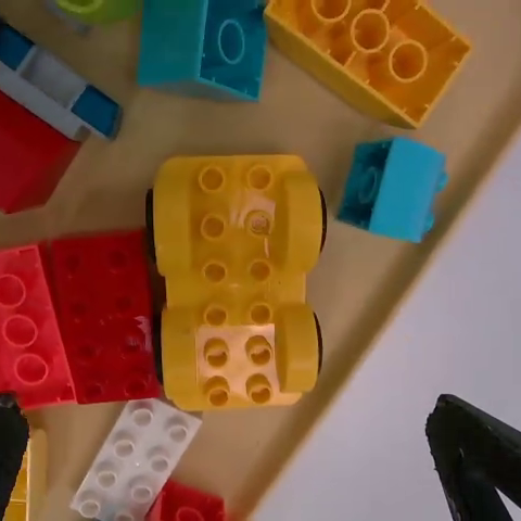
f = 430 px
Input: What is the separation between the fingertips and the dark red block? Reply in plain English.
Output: Approximately 0.076m.
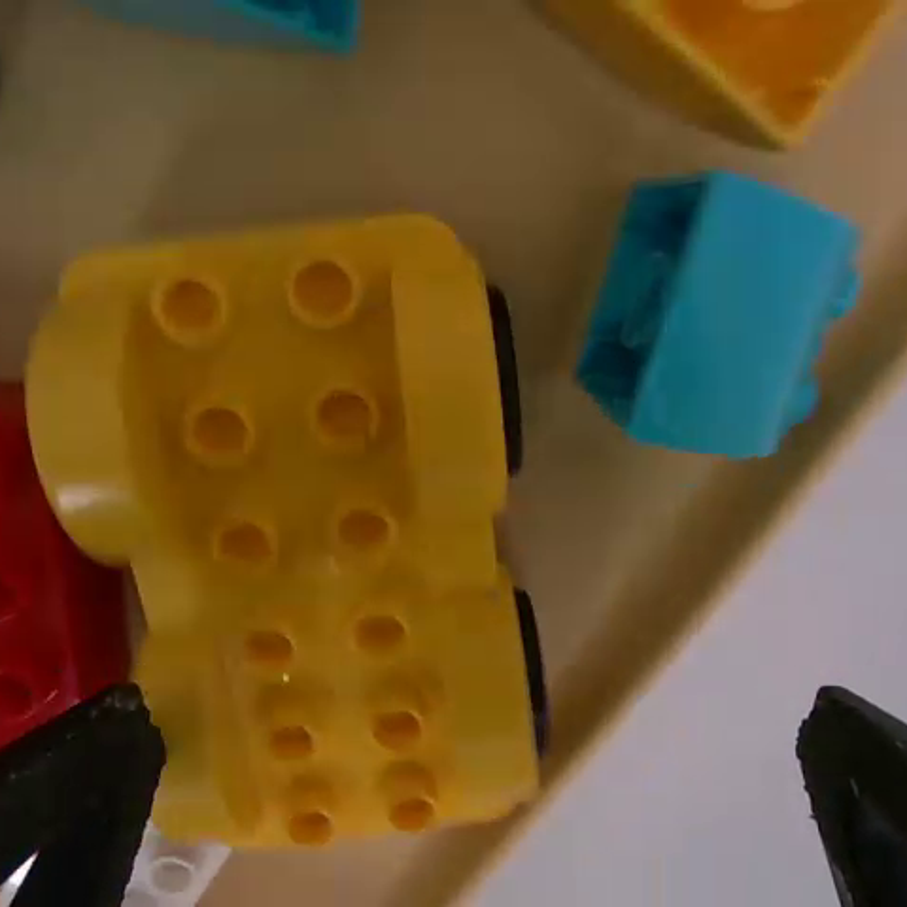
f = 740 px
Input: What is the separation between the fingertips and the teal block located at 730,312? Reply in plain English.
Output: Approximately 0.061m.
